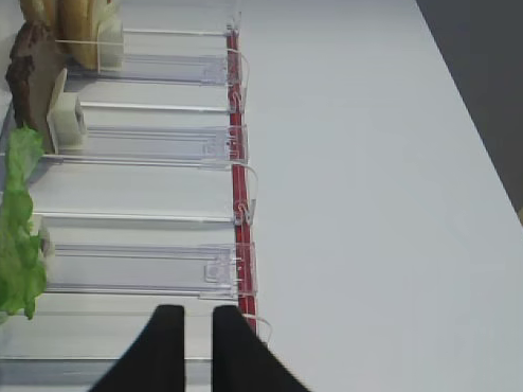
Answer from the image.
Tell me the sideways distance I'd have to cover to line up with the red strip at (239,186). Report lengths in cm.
right 3.0
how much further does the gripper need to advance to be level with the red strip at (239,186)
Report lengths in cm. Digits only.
26.4
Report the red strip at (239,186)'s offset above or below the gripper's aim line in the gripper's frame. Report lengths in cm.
down 4.8
